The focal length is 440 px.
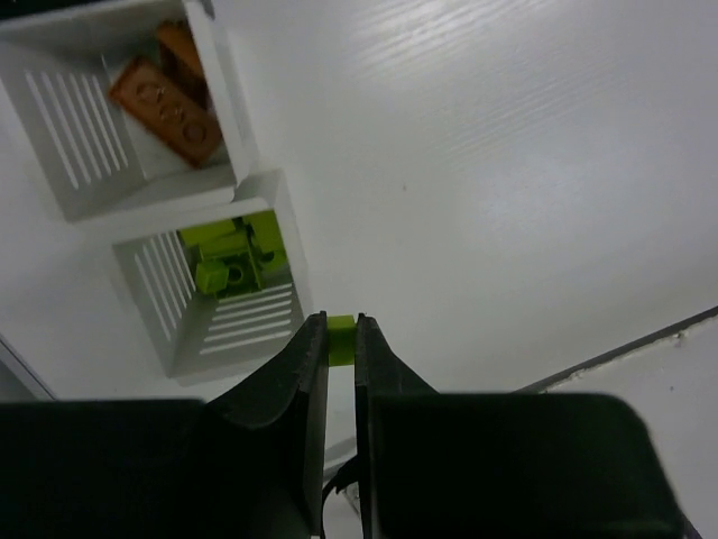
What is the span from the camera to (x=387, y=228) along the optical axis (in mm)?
313

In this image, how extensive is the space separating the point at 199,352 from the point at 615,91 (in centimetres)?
31.5

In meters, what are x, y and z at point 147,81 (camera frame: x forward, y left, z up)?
(0.248, 0.123, 0.107)

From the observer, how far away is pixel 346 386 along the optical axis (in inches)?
14.16

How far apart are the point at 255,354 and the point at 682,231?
0.338m

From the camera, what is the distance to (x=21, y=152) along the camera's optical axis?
0.175 meters

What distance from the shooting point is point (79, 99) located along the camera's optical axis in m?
0.220

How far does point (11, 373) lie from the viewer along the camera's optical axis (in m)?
0.317

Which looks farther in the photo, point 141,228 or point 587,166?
point 587,166

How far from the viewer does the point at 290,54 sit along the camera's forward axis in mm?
264

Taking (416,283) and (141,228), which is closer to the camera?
(141,228)

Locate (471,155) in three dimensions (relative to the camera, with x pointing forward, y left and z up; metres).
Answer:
(0.301, -0.074, 0.079)

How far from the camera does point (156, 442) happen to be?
3.2 centimetres

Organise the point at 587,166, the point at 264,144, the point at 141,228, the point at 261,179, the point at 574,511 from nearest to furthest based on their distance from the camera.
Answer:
the point at 574,511, the point at 141,228, the point at 261,179, the point at 264,144, the point at 587,166

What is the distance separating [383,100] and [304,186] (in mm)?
75

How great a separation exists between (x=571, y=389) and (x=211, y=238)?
324mm

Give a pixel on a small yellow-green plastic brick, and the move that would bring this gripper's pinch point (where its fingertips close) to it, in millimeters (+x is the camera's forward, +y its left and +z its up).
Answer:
(341, 326), offset (-12, 0, 1)

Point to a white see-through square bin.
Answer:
[160,317]

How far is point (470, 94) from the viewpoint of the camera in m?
0.286
